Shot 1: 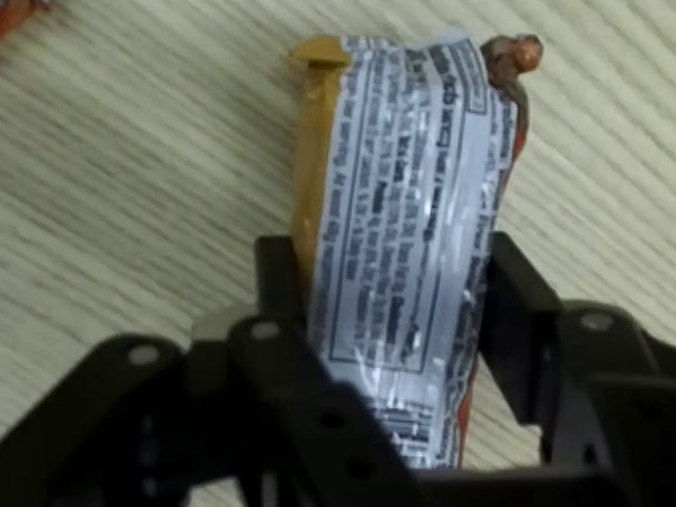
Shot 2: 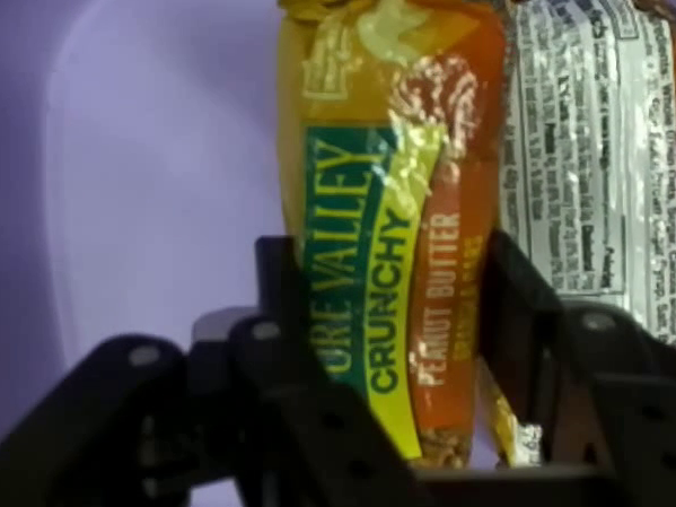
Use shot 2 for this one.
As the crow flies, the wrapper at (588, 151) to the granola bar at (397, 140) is 4.5 centimeters.
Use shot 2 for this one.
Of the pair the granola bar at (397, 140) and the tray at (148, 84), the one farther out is the tray.
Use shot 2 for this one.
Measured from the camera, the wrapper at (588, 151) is 16.8 centimeters away.
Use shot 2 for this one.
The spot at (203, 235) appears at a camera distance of 20.3 centimeters.
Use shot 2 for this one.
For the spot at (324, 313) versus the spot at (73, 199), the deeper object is the spot at (73, 199).
